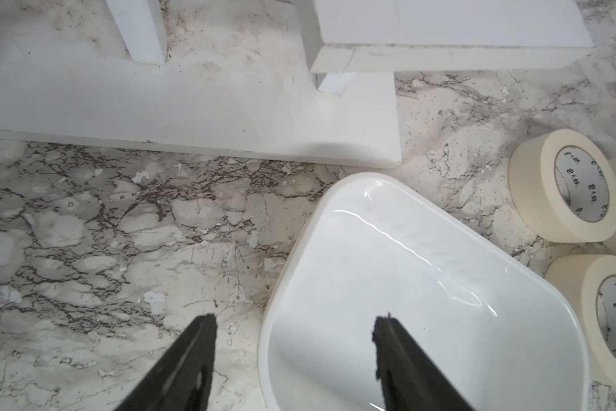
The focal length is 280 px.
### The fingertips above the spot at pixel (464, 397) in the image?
yes

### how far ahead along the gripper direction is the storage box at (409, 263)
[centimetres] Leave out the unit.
13.8

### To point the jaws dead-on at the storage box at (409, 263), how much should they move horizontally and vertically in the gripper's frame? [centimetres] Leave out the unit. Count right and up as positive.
11.0, -10.5

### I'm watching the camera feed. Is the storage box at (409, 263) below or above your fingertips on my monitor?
above

